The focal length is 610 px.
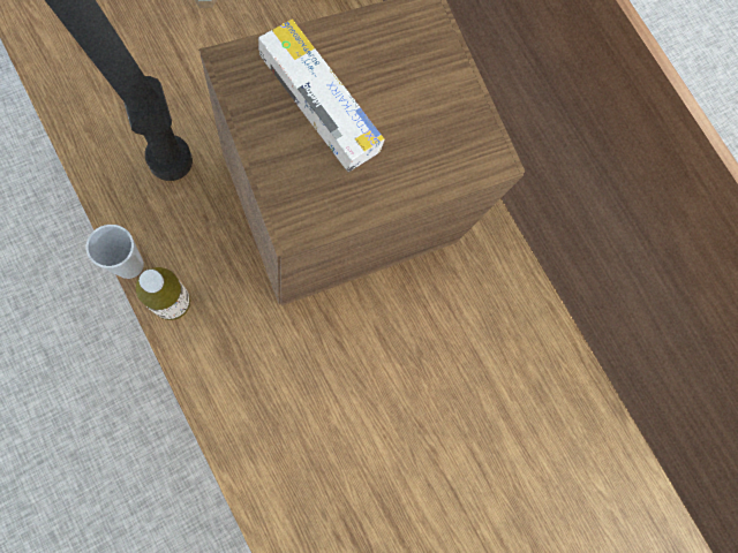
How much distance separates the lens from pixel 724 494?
4.059 ft

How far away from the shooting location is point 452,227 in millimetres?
933

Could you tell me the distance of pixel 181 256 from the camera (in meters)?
1.012

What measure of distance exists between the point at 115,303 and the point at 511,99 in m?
1.170

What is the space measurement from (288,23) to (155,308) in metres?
0.436

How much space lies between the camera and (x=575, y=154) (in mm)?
1164

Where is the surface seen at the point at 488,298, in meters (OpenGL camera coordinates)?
(0.211, -0.040, -1.070)

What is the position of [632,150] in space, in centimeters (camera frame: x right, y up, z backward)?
(44.5, 21.3, -102.3)

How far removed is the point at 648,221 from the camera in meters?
1.068

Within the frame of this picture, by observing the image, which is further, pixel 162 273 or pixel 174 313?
pixel 174 313

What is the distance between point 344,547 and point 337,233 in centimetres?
52.3

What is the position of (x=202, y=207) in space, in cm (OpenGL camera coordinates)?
(-28.5, 11.7, -103.6)

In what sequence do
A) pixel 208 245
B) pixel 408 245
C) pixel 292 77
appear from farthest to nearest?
pixel 208 245 → pixel 408 245 → pixel 292 77

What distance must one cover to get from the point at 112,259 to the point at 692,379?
107.3cm

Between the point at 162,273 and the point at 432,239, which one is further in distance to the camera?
the point at 432,239

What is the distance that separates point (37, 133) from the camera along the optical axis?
1.757 m

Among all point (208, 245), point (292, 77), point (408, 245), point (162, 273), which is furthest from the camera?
point (208, 245)

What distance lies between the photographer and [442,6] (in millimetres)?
821

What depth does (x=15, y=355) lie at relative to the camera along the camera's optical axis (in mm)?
1614

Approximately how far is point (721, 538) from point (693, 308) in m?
0.610

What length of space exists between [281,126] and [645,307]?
0.821m

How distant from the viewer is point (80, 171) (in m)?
1.021
